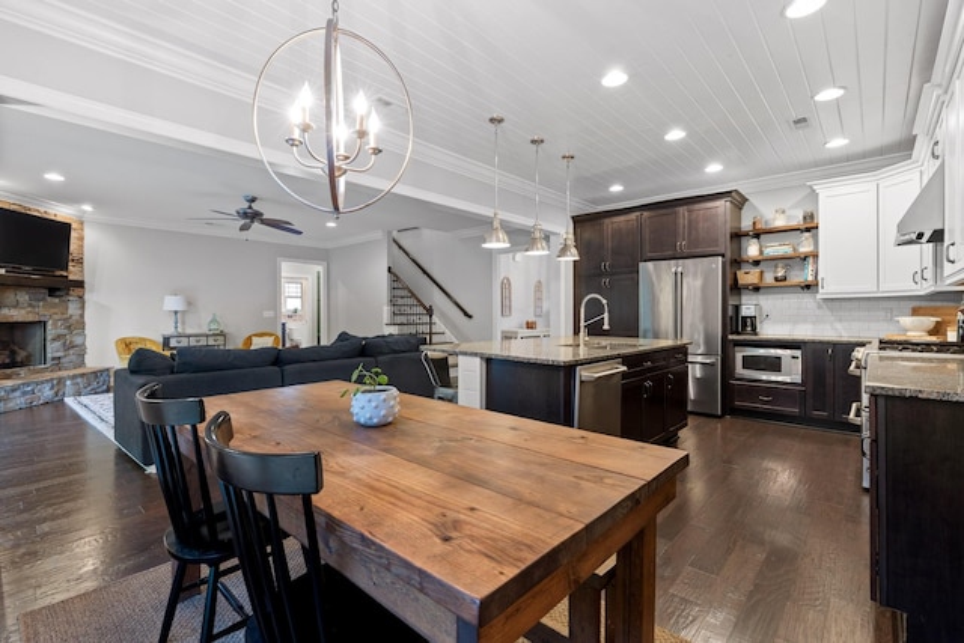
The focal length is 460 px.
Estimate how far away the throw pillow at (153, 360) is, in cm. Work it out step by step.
Endpoints: (127, 362), (174, 365)
Real size ~ 35.3 cm
Size in the image = sqrt((174 - 127)**2 + (365 - 362)**2) = 47 px
Distance = focal length * real size / size in the image = 460 * 35.3 / 47 = 345.5 cm
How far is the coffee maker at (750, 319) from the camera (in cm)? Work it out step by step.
Endpoints: (750, 303), (750, 334)
Real size ~ 34.2 cm
Size in the image = 334 - 303 = 31 px
Distance = focal length * real size / size in the image = 460 * 34.2 / 31 = 507.5 cm
